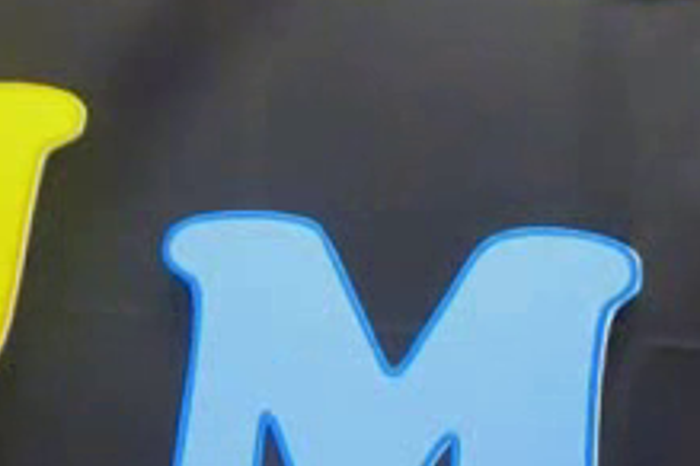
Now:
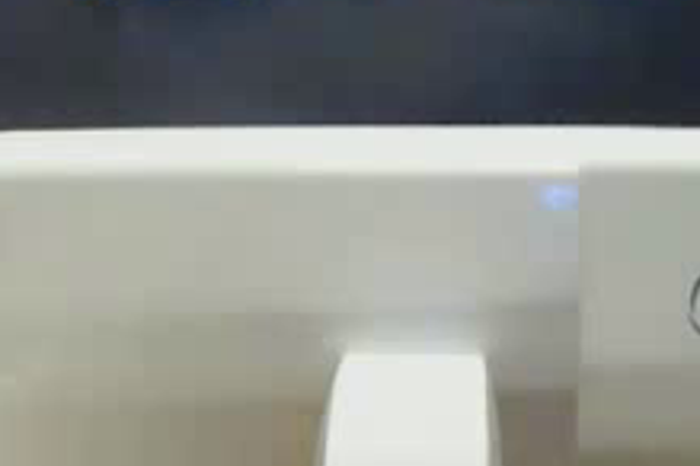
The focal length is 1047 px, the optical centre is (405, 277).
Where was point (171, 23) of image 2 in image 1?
out of view
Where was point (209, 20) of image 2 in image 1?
out of view
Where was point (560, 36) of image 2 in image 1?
out of view
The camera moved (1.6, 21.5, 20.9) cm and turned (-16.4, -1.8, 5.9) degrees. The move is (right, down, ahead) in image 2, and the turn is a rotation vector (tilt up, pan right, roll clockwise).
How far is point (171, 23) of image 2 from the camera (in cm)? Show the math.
Match in image 1: out of view, so can't triangulate
Estimated depth ≈ 51.4 cm
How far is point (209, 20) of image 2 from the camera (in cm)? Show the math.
Match in image 1: out of view, so can't triangulate
Estimated depth ≈ 51.4 cm
